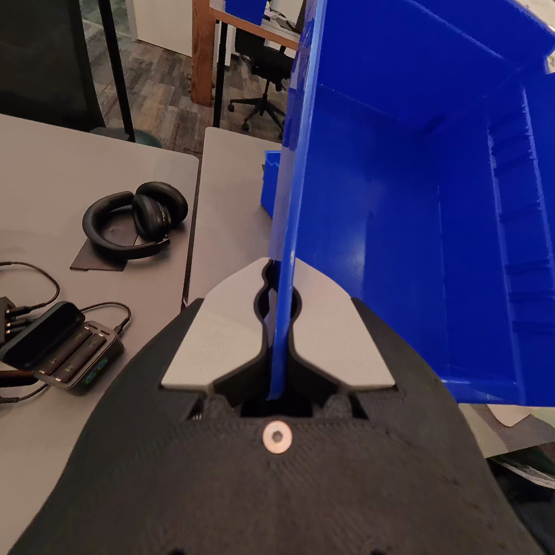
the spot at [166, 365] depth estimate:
6.8 centimetres.
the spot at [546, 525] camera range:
30.4 centimetres.
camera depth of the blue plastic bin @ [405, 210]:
23.5 centimetres.
